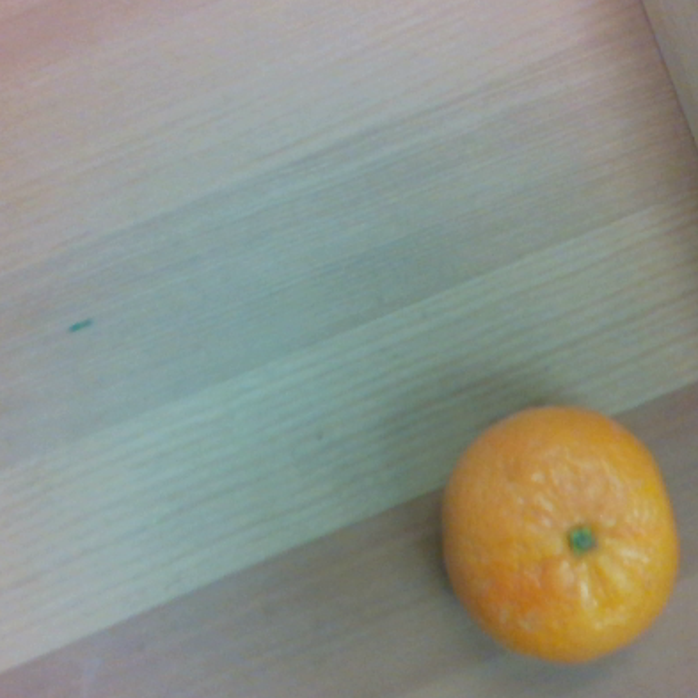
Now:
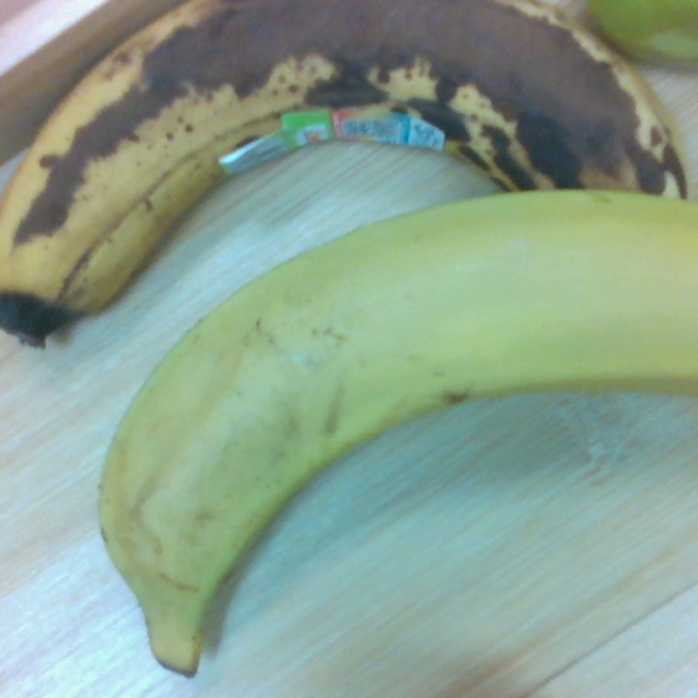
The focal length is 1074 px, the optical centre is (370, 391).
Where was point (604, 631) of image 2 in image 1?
out of view
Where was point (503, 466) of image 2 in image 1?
out of view
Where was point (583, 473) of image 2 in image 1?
out of view
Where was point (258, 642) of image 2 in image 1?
out of view
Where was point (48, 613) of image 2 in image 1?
out of view
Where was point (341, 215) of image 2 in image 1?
out of view
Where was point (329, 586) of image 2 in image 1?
out of view
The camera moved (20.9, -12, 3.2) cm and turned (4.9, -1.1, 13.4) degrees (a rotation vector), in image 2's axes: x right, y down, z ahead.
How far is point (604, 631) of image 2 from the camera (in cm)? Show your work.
Same point in image 1: out of view, so can't triangulate
Estimated depth ≈ 24.2 cm
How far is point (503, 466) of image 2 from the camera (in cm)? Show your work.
Same point in image 1: out of view, so can't triangulate
Estimated depth ≈ 24.5 cm
